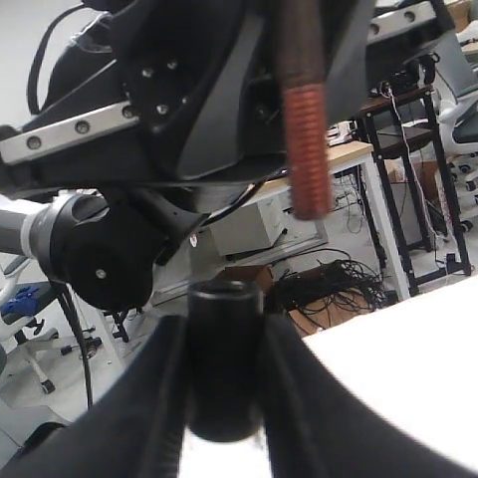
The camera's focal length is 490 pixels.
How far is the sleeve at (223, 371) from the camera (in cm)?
10.6
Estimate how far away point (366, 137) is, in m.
1.975
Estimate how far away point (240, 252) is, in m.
3.258
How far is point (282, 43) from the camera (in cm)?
9.9
